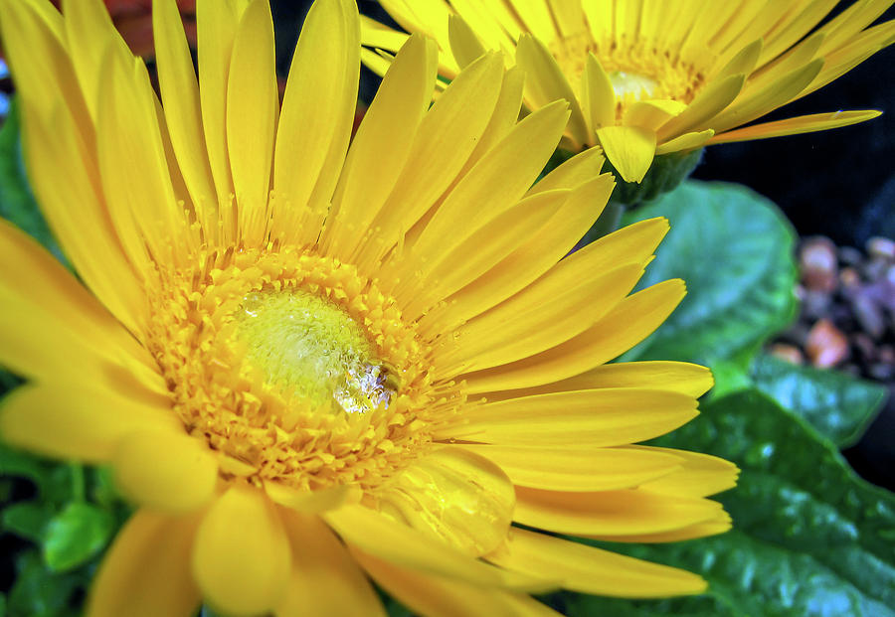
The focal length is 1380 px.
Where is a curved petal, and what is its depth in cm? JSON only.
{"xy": [578, 466], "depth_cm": 13.1}
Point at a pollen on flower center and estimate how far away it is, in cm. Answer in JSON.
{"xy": [296, 369], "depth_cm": 14.3}
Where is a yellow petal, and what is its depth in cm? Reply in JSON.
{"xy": [577, 418], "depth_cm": 13.7}
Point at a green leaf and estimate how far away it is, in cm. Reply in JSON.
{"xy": [719, 273], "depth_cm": 23.3}
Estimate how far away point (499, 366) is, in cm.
14.7
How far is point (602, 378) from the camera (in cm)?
14.0
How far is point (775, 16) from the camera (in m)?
0.15
